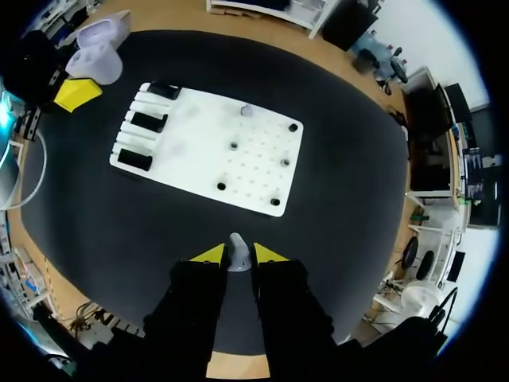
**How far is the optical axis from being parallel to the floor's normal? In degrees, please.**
11

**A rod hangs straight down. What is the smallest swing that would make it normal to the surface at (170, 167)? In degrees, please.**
1

